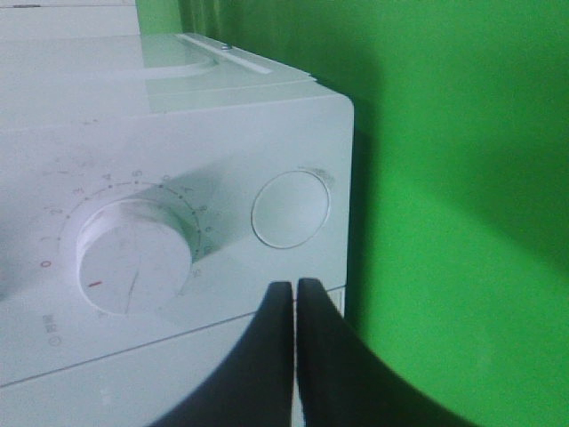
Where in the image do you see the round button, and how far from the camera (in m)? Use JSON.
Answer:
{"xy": [292, 207], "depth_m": 0.183}

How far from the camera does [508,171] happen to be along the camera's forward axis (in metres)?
0.13

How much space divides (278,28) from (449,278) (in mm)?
186

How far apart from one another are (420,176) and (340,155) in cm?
3.4

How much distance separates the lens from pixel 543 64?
119mm

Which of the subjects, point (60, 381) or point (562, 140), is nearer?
point (562, 140)

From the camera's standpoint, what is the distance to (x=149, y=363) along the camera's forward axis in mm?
188

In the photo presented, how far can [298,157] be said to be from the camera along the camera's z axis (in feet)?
0.58

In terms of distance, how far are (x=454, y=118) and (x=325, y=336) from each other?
0.10 meters

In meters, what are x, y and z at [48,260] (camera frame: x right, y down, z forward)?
(-0.081, 0.022, 0.154)

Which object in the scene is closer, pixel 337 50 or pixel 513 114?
pixel 513 114

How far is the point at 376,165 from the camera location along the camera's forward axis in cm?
19.5

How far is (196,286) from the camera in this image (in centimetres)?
18.0

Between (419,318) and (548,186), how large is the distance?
0.263ft

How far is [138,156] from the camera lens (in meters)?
0.15

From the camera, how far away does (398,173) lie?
0.18 m

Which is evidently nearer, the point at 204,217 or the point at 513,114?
the point at 513,114

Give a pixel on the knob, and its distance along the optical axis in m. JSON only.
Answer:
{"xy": [134, 258], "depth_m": 0.148}

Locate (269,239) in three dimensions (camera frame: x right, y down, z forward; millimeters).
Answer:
(-6, 18, 185)
